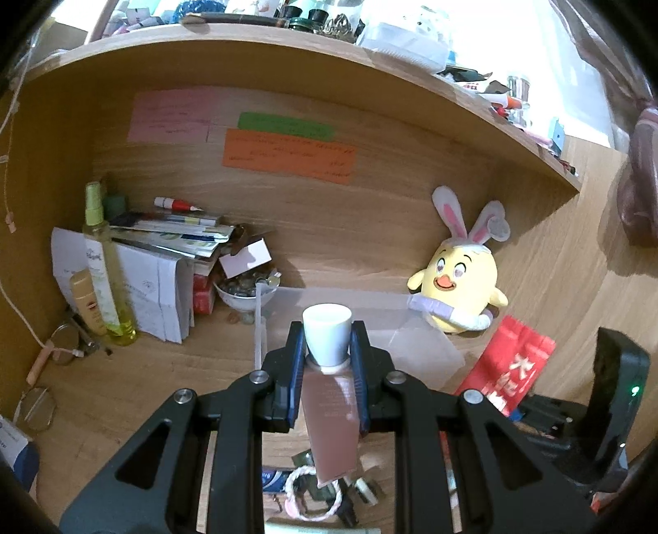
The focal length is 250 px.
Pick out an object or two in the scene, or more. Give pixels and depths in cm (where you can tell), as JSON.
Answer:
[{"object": "tall yellow-green bottle", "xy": [105, 268]}, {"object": "shelf", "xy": [288, 54], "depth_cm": 13.8}, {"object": "red packet", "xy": [509, 365], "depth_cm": 14.8}, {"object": "clear plastic bin", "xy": [427, 353]}, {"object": "white cap", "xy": [327, 334], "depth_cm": 10.3}, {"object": "small bowl", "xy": [244, 291], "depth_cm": 34.9}]

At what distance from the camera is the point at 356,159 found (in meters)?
0.39

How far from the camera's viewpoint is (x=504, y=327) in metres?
0.16

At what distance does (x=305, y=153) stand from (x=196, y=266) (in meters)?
0.23

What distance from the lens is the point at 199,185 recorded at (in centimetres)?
35.0

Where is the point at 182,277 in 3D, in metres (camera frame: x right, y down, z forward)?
(-0.178, 0.013, 0.270)

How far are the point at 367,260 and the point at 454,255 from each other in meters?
0.17

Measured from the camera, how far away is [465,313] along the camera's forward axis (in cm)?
37.7

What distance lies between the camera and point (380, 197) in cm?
42.8

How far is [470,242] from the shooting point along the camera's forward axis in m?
0.42

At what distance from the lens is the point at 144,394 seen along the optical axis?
0.21 m

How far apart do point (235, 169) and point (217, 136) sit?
0.205ft

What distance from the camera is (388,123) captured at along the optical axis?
362 mm

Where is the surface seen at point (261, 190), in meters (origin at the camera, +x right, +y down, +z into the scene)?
(-0.107, -0.120, 0.380)

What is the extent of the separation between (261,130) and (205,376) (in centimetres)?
35.2

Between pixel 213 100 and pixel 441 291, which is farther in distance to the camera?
pixel 441 291

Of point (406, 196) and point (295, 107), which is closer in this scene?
point (295, 107)

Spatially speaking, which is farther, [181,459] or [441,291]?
[441,291]
